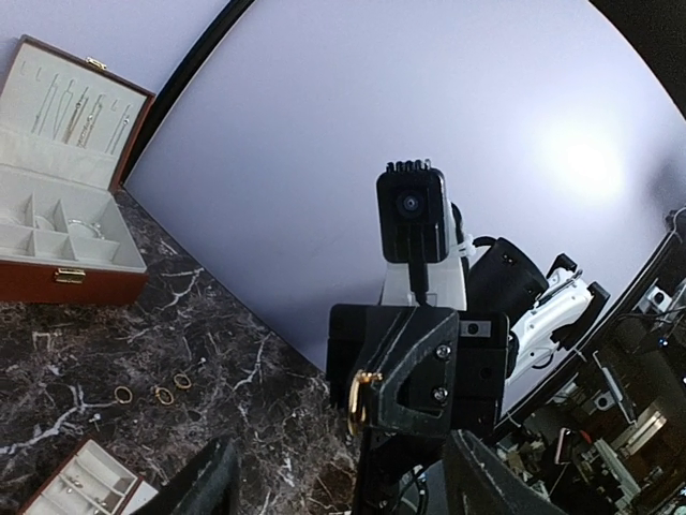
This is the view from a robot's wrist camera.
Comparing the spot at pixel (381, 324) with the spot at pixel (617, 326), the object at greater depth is the spot at pixel (617, 326).
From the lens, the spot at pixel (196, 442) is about 0.352 m away.
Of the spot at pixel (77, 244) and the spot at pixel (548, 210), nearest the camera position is the spot at pixel (77, 244).
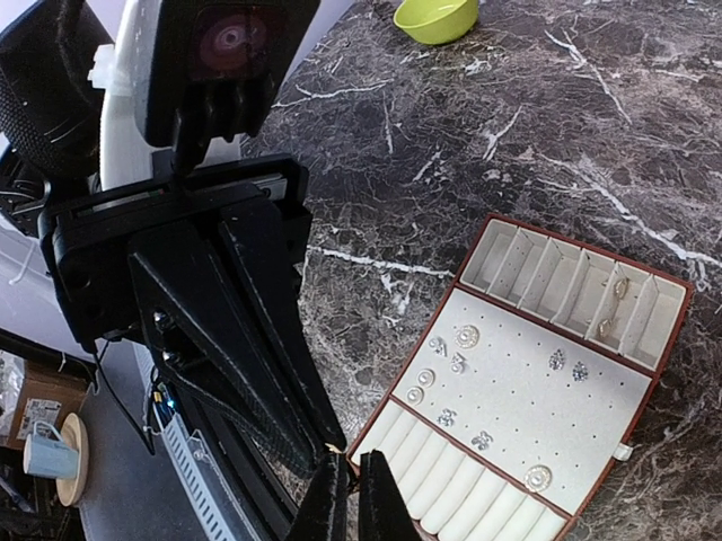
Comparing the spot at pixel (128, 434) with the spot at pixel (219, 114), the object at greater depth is the spot at pixel (128, 434).
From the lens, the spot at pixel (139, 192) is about 0.112 m away.
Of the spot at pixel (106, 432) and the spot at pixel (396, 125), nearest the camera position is the spot at pixel (396, 125).
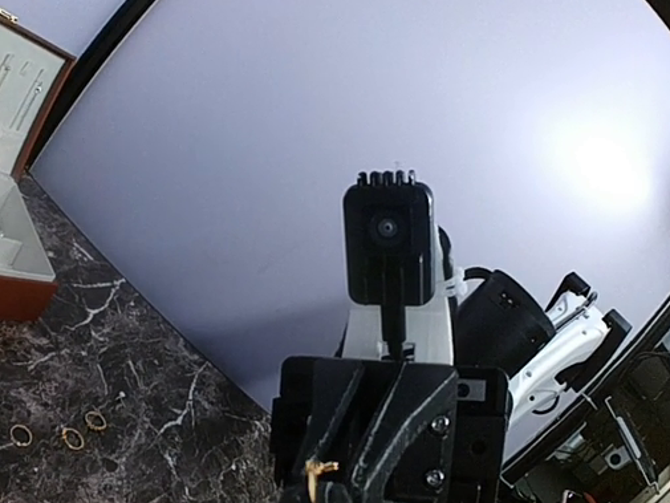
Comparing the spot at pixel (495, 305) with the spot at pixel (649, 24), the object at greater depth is the spot at pixel (649, 24).
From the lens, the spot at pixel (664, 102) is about 0.615 m away.
